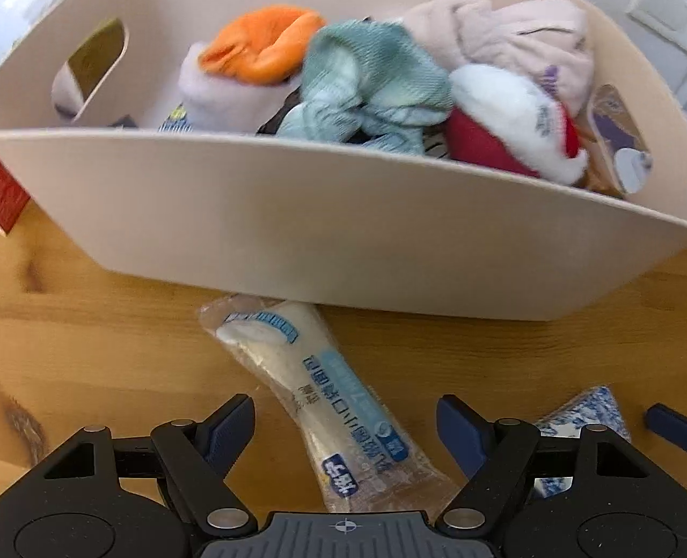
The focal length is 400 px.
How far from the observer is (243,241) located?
13.0 centimetres

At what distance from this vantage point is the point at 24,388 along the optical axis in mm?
156

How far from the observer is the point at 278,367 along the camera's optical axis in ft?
0.55

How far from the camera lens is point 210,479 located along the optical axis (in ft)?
0.22

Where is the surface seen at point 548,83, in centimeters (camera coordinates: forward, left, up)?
(17.6, -11.0, 10.8)

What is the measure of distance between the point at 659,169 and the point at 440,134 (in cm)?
11.6

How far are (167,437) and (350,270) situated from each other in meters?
0.09

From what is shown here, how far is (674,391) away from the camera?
0.654 ft

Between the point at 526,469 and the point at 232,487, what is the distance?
0.432 ft

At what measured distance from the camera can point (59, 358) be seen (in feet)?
0.55

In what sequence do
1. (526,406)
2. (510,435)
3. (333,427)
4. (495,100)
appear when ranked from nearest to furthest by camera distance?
(510,435)
(495,100)
(333,427)
(526,406)

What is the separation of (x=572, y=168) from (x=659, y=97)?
94 millimetres

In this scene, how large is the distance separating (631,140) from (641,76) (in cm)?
4.2

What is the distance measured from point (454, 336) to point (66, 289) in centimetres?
21.6

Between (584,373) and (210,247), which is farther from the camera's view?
(584,373)

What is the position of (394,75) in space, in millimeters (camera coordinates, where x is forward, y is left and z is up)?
(132, -18, 75)

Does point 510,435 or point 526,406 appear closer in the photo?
point 510,435

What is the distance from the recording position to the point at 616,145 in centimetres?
17.9

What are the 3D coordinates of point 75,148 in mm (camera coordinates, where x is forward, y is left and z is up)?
(84, 72, 36)

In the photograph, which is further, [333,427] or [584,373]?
[584,373]

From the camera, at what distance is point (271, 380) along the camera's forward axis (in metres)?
0.17

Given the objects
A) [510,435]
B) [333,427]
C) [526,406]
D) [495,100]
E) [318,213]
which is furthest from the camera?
[526,406]

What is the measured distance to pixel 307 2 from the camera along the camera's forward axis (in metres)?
0.22
